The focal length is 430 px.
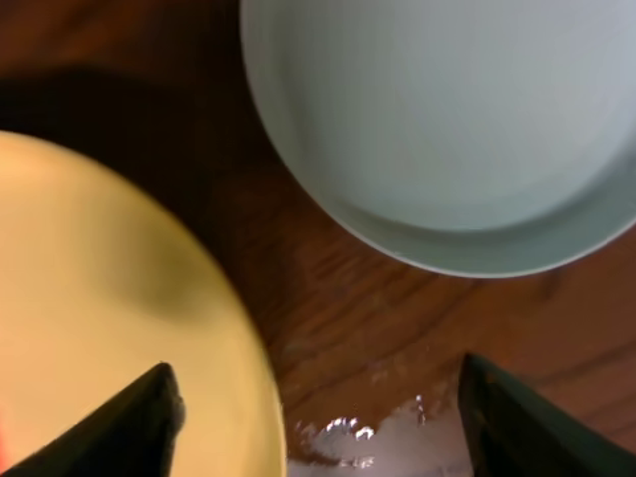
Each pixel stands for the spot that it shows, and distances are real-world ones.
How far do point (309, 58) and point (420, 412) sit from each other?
15.3cm

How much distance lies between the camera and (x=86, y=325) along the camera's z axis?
6.17 inches

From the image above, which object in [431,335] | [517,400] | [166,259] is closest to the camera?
[517,400]

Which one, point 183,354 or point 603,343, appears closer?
point 183,354

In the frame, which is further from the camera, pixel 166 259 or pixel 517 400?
pixel 166 259

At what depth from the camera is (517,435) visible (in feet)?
0.23

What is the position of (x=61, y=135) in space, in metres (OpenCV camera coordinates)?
(-0.099, -0.040, 0.162)

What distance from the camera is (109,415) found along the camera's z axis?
0.07 metres

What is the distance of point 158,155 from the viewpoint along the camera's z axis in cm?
16.6

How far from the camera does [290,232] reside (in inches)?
6.84

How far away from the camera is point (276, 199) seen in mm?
172

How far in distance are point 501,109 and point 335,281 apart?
97 millimetres

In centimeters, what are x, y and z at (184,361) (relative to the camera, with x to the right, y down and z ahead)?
(-4.9, 4.5, 15.8)

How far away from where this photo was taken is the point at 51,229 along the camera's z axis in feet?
0.49

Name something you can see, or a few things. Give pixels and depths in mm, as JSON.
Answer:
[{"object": "puddle", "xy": [416, 437], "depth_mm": 187}]

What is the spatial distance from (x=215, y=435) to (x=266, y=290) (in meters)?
0.06

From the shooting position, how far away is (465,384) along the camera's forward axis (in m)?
0.09
